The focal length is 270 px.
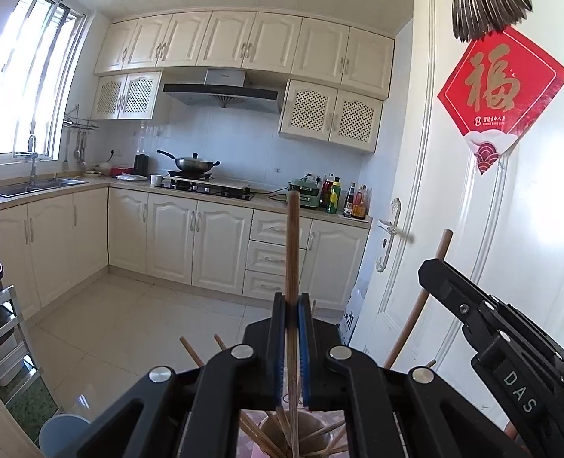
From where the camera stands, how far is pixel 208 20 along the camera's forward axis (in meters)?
1.579

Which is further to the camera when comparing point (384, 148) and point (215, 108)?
point (215, 108)

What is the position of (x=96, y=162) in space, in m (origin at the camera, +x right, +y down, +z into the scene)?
(-1.842, -0.665, 2.112)

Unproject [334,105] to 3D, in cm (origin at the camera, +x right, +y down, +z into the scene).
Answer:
(39.1, -93.6, 183.7)

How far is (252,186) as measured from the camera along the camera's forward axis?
2.255 metres

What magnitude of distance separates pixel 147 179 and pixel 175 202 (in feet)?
1.616

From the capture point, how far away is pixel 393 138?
5.258ft

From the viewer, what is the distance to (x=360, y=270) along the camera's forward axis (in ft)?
5.774

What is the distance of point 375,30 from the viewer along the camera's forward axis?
155.8 centimetres

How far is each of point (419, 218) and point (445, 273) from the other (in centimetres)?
63.6

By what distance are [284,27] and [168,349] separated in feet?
7.624

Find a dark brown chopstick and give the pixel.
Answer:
(292, 244)

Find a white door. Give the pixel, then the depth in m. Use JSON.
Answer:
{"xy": [504, 227], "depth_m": 0.384}

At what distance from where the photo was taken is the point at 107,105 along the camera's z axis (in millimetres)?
1848

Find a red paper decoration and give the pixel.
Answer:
[500,85]

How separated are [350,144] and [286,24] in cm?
109.4

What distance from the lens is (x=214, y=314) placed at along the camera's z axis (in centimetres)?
173.5

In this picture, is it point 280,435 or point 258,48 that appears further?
point 258,48

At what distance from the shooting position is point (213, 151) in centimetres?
219.7

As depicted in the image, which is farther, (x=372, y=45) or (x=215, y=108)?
(x=215, y=108)
